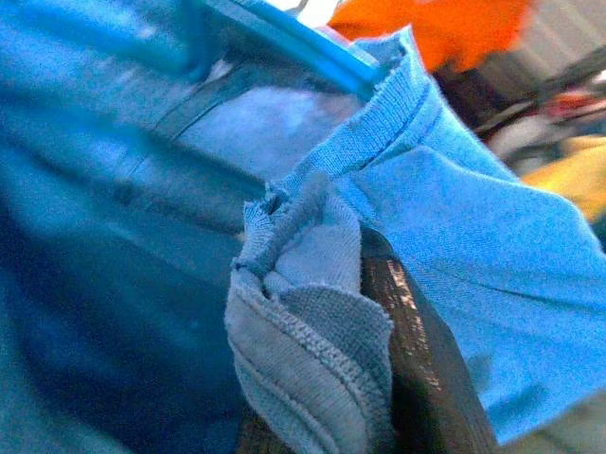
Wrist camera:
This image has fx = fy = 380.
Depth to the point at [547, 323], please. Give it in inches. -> 4.1 inches
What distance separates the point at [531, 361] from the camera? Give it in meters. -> 0.110 meters
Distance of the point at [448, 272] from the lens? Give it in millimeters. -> 108 millimeters
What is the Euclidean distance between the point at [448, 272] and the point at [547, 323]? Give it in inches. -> 1.1 inches
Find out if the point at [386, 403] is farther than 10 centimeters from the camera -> no
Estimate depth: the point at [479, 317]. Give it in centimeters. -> 10.9 centimeters
